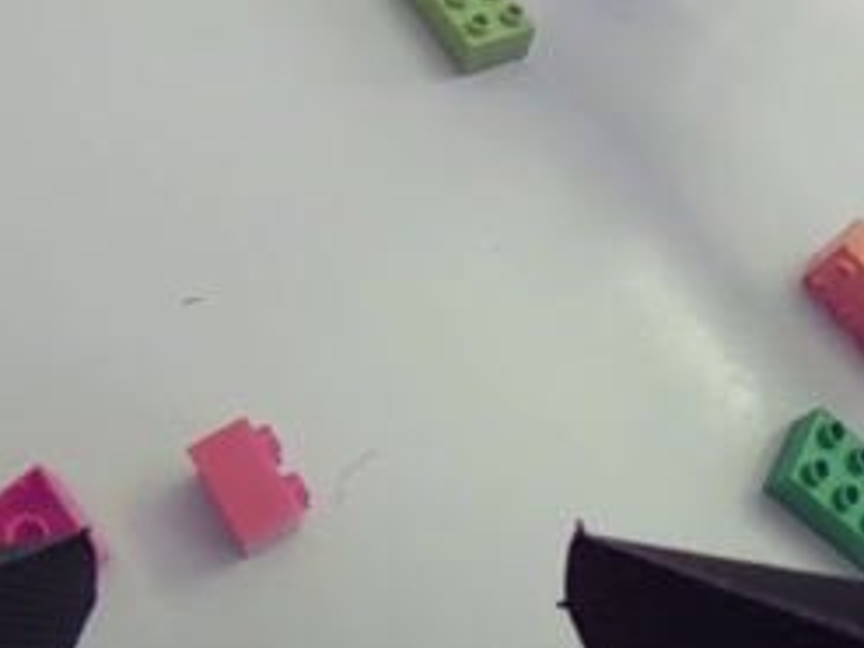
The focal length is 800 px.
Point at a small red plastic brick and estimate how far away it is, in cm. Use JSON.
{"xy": [257, 492], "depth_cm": 21.1}
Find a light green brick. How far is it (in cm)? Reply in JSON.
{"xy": [473, 15], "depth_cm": 28.4}
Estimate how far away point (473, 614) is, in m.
0.230
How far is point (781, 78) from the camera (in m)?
0.310
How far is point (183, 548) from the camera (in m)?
0.235
